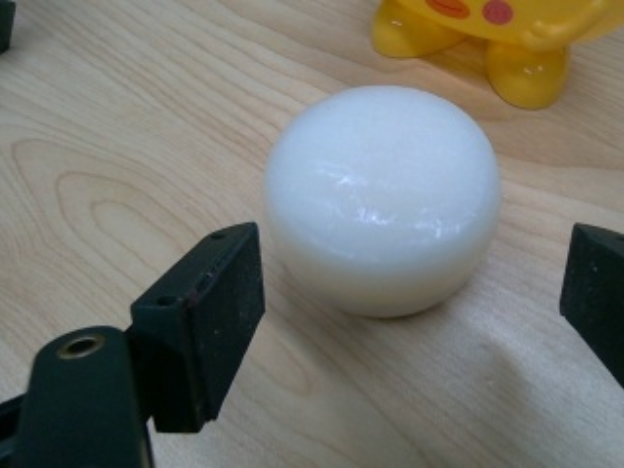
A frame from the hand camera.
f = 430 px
### Let's figure out how wide the white ball seen at x=383, y=172 is. Report lengths in centimetres. Reply in plain English.
Probably around 6.0 centimeters.

